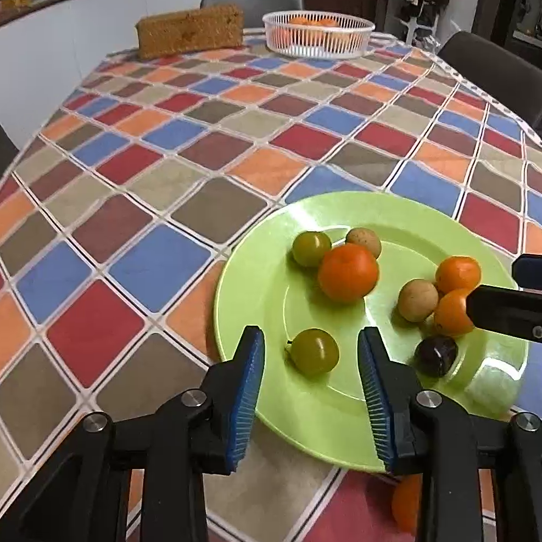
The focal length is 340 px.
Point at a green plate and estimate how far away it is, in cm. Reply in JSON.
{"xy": [264, 289], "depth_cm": 22.8}
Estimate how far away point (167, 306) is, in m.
0.228
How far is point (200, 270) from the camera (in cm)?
25.2
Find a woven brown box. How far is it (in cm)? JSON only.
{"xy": [215, 27], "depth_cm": 64.5}
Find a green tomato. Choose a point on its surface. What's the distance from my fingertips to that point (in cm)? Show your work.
Where the fingertips would meet: pixel (310, 338), depth ≈ 13.1 cm
Green tomato: pixel (309, 247), depth ≈ 24.2 cm
Ahead = object depth − fingertip depth = 24.2 − 13.1 = 11.1 cm
Right of the fingertips ≈ -0.1 cm
Down from the fingertips ≈ -3.7 cm
Total distance = √(ahead² + right² + down²) = √(11.1² + (-0.1)² + (-3.7)²) = 11.7 cm
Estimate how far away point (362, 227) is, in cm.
25.7
